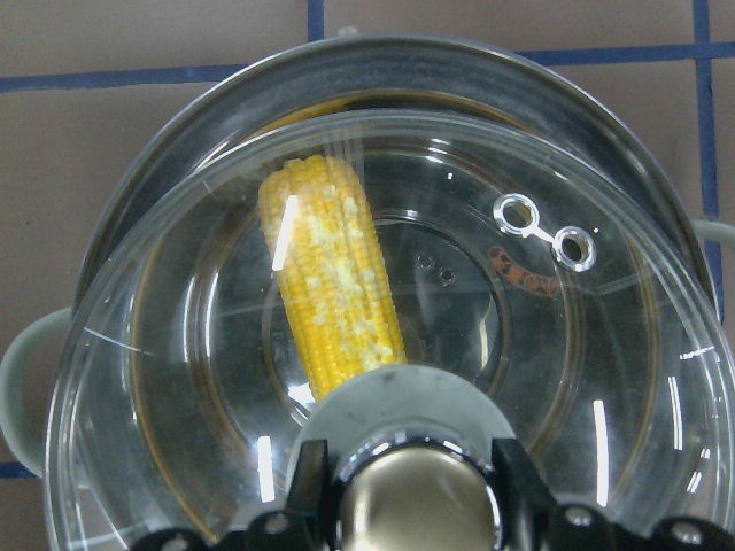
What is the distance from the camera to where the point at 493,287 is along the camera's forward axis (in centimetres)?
26.6

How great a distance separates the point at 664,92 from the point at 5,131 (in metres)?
0.409

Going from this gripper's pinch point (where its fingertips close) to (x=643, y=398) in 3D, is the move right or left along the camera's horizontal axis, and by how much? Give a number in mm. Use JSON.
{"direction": "right", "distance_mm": 96}

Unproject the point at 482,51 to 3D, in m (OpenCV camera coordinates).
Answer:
(0.042, -0.083, 0.197)

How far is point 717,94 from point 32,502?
19.43 inches

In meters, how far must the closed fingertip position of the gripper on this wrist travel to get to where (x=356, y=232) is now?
0.102

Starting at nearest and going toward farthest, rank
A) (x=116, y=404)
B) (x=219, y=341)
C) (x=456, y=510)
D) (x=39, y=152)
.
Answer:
1. (x=456, y=510)
2. (x=116, y=404)
3. (x=219, y=341)
4. (x=39, y=152)

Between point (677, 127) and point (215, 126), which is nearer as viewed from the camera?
point (215, 126)

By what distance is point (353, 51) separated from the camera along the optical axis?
198 millimetres

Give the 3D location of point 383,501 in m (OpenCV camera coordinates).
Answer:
(0.003, 0.054, 0.128)

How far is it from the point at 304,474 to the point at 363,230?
11.6 cm

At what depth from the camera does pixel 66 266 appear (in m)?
0.327

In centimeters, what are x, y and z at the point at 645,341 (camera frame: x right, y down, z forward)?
(10.6, 2.5, 20.5)

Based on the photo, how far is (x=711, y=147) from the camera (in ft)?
1.085

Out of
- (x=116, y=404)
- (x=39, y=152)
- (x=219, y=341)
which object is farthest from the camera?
(x=39, y=152)

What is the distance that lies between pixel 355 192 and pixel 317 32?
158 mm

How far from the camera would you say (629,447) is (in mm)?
215

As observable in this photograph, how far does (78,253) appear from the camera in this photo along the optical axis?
327 millimetres

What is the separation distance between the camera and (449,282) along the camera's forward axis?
0.271 meters

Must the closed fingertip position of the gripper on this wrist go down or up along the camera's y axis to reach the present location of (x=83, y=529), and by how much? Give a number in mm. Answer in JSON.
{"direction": "down", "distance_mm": 30}

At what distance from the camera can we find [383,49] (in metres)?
0.198

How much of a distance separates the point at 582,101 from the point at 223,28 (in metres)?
0.232

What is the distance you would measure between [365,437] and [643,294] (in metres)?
0.124

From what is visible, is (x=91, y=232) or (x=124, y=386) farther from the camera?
(x=91, y=232)

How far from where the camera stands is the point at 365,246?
0.228 metres

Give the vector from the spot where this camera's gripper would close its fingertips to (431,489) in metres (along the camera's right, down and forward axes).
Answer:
(0.003, -0.006, -0.031)

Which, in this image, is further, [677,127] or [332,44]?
[677,127]
